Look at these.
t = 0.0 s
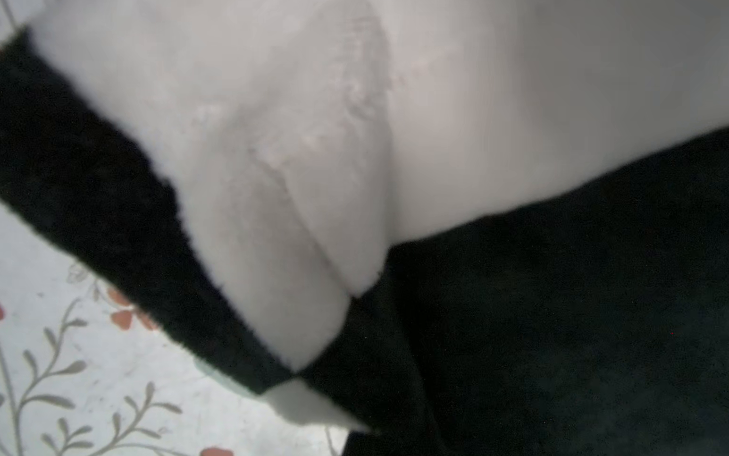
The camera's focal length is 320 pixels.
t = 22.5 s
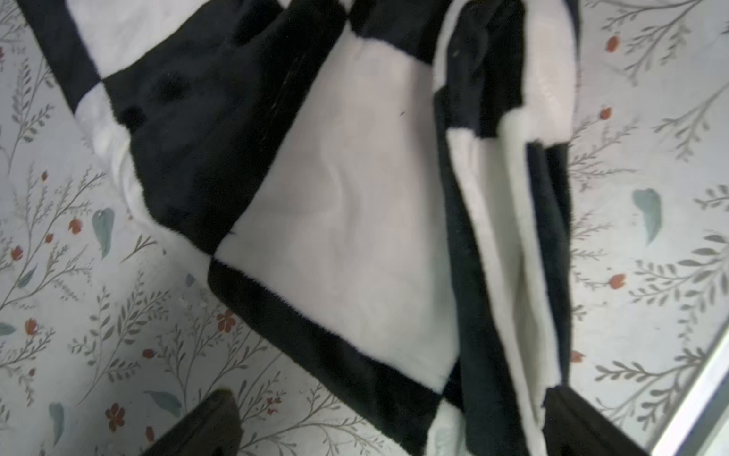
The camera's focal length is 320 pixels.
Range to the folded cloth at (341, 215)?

19.4 centimetres

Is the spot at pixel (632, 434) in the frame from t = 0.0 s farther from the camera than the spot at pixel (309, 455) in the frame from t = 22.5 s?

no

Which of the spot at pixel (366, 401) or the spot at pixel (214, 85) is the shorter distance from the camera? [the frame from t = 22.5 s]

the spot at pixel (366, 401)

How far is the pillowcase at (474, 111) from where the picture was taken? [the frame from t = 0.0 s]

6.6 centimetres

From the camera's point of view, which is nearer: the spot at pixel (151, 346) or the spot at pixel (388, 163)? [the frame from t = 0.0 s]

the spot at pixel (388, 163)

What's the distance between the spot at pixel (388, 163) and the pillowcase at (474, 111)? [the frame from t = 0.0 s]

2.1 centimetres

